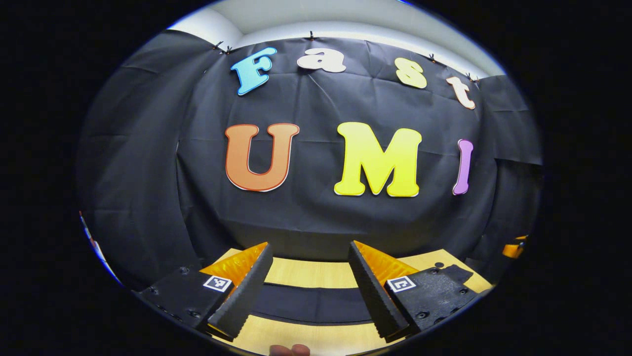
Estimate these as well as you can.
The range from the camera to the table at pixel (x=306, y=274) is 50.9 cm.
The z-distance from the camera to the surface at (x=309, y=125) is 56.7 cm.
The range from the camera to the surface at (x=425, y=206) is 56.2 cm.
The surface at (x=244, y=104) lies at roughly 57.2 cm from the camera.
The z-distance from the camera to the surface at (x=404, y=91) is 52.4 cm.
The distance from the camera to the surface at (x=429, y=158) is 54.6 cm.
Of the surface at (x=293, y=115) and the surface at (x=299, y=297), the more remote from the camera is the surface at (x=293, y=115).
